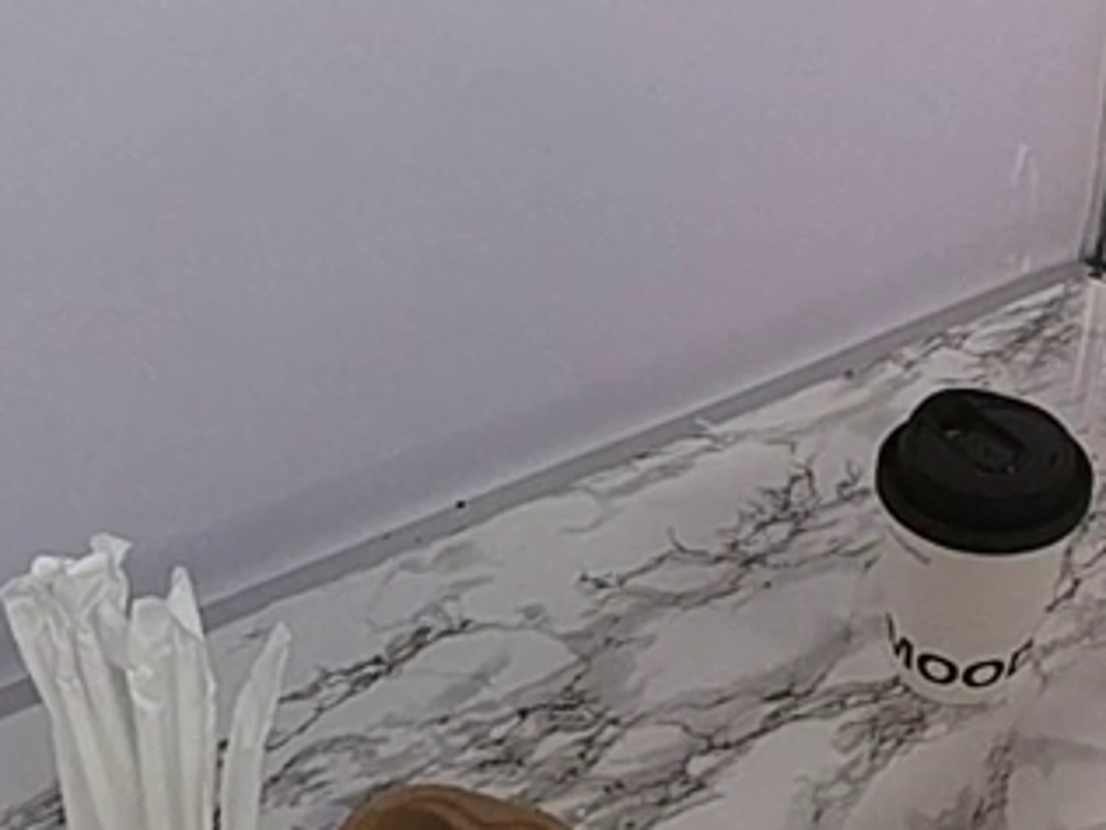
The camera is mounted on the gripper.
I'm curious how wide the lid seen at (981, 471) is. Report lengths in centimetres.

8.7 cm

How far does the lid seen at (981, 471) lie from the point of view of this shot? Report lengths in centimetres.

45.0 cm

